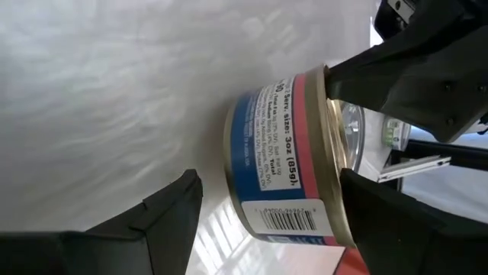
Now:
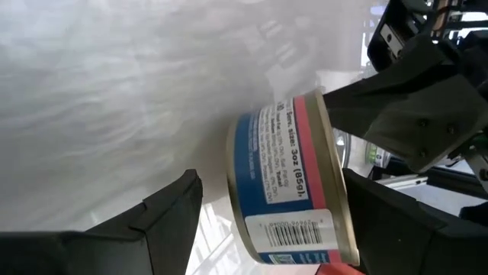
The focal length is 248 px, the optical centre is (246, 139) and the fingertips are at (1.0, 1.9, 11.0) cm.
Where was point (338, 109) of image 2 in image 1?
[349, 81]
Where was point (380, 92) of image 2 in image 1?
[394, 57]
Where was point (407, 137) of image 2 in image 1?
[430, 104]
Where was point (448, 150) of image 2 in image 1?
[480, 113]
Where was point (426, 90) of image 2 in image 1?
[446, 49]
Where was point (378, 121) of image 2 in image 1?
[395, 90]
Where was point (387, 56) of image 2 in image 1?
[397, 26]
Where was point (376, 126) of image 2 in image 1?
[393, 96]
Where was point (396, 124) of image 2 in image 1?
[415, 91]
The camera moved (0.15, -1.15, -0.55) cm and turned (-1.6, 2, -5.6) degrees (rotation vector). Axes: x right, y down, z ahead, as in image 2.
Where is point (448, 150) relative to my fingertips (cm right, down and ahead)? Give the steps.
Match in image 1: (480, 113)
Lens distortion: small
With the camera's turn undone = (480, 113) rotated by (1.6, -2, 5.6) degrees = (466, 129)
Disparity in y = 129 - 150 = -21 px
Pixels from centre = 129 - 139 = -10 px
Depth = (focal length * move down - pixels from centre * move ahead) / disparity = (248 * (-1.15) - (-10) * (-0.55)) / (-21) = (-285.2 - 5.5) / (-21) = -290.7 / (-21) = 13.8 cm
Right of the camera ~ 11.4 cm
Down from the camera ~ 0.6 cm
From the fingertips = (right, down, depth) - fingertips = (11.4, 0.6, 13.8) - (1.0, 1.9, 11.0) = (10.4, -1.3, 2.8) cm
Would closing now pinch that exact spot? no
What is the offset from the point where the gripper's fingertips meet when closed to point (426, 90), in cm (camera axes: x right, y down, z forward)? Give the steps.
Match in image 1: (446, 49)
Lens distortion: small
With the camera's turn undone = (446, 49) rotated by (1.6, -2, 5.6) degrees = (442, 63)
Disparity in y = 63 - 90 = -27 px
Pixels from centre = 63 - 139 = -76 px
Depth = (focal length * move down - pixels from centre * move ahead) / disparity = (248 * (-1.15) - (-76) * (-0.55)) / (-27) = (-285.2 - 41.8) / (-27) = -327 / (-27) = 12.1 cm
Right of the camera = (x - centre x) * depth / focal length = (426 - 246) * 12.1 / 248 = 8.8 cm
Down from the camera = (y - centre y) * depth / focal length = (90 - 139) * 12.1 / 248 = -2.4 cm
From the fingertips = (right, down, depth) - fingertips = (8.8, -2.4, 12.1) - (1.0, 1.9, 11.0) = (7.8, -4.3, 1.1) cm
Would closing now pinch that exact spot? no
